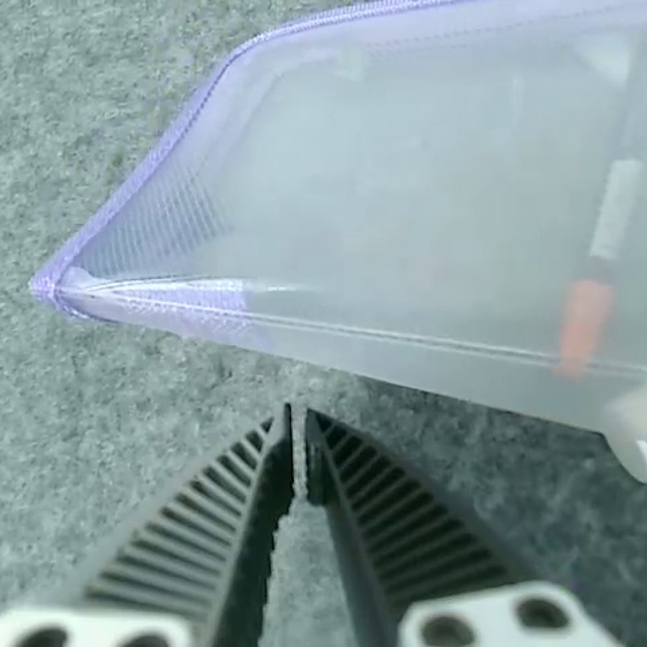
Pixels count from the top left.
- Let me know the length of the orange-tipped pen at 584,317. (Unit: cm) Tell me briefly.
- Along its longest axis, the orange-tipped pen at 584,317 measures 2.6 cm.
